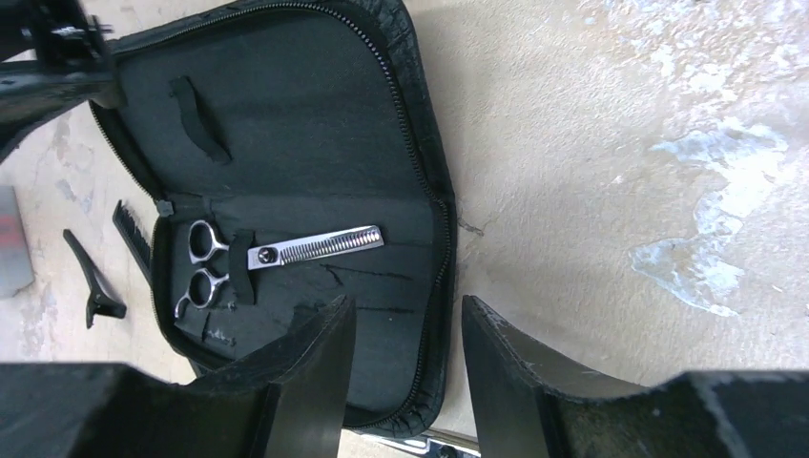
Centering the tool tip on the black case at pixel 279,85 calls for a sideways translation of 5.3 centimeters left.
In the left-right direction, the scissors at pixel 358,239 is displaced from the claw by 2.3 centimeters left.
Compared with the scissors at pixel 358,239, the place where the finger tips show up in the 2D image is lower.
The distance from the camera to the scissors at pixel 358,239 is 18.9 centimeters.
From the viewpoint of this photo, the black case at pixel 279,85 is 17.2 centimeters away.
